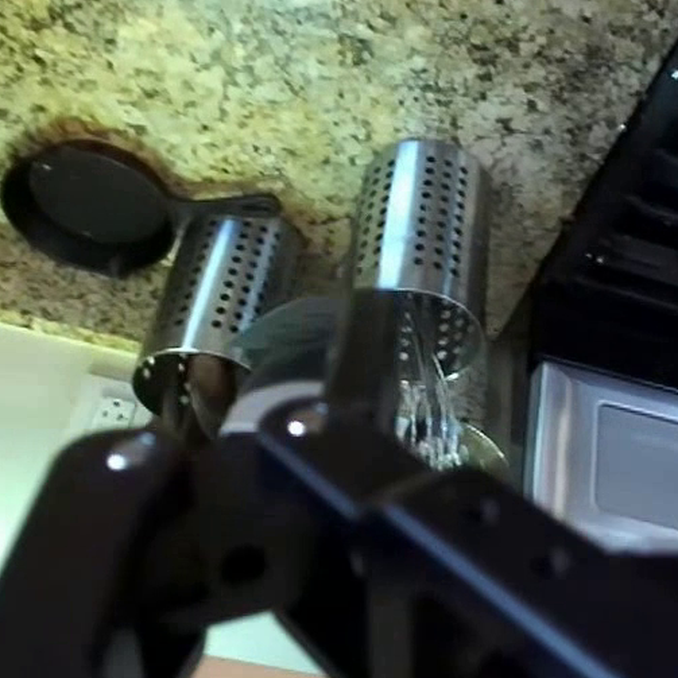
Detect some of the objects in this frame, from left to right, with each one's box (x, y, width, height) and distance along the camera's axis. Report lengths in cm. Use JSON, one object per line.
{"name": "small black frying pan", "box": [0, 140, 280, 138], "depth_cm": 93.6}
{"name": "perforated metal utensil holder", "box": [132, 216, 171, 196], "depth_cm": 88.8}
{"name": "perforated metal utensil holder", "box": [352, 139, 139, 237], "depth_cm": 81.5}

